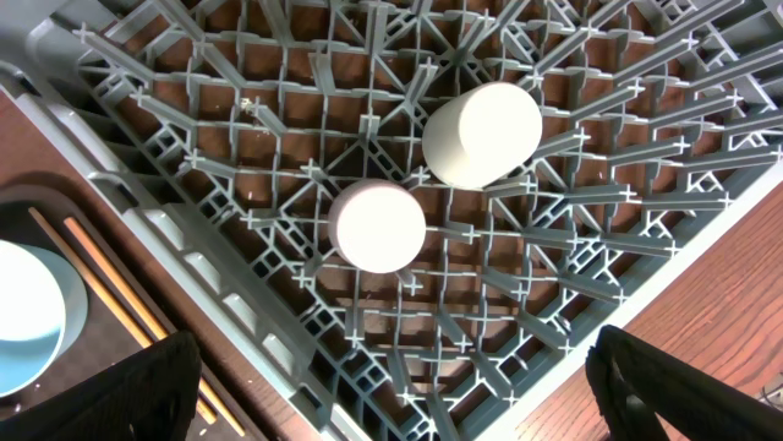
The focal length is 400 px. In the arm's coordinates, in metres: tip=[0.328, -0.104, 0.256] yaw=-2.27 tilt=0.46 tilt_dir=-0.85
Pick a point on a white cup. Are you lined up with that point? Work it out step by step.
White cup: pixel (482, 130)
Going straight down, the gripper lands at: (368, 266)
Offset right in the picture ≈ 0.072 m
Offset up in the picture ≈ 0.097 m
Picture right, in the arm's axes = (cos(yaw), sin(yaw)) = (cos(-2.27), sin(-2.27)) = (-0.644, -0.765)
Picture up, in the arm's axes = (-sin(yaw), cos(yaw)) = (0.765, -0.644)
Move = offset right · picture right + offset up · picture up = 0.072 · (-0.644, -0.765) + 0.097 · (0.765, -0.644) = (0.028, -0.118) m
New position = tip + move = (0.328, -0.104) + (0.028, -0.118) = (0.356, -0.222) m
Distance to move = √(0.028² + (-0.118)²) = 0.121 m
Lined up (within 0.02 m)? 0.121 ≥ 0.02, so no
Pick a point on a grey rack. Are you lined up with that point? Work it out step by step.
Grey rack: pixel (77, 77)
Going straight down, the gripper lands at: (368, 266)
Offset right in the picture ≈ -0.239 m
Offset up in the picture ≈ 0.157 m
Picture right, in the arm's axes = (cos(yaw), sin(yaw)) = (cos(-2.27), sin(-2.27)) = (-0.644, -0.765)
Picture up, in the arm's axes = (-sin(yaw), cos(yaw)) = (0.765, -0.644)
Move = offset right · picture right + offset up · picture up = -0.239 · (-0.644, -0.765) + 0.157 · (0.765, -0.644) = (0.274, 0.082) m
New position = tip + move = (0.328, -0.104) + (0.274, 0.082) = (0.602, -0.022) m
Distance to move = √(0.274² + 0.082²) = 0.286 m
Lined up (within 0.02 m)? 0.286 ≥ 0.02, so no
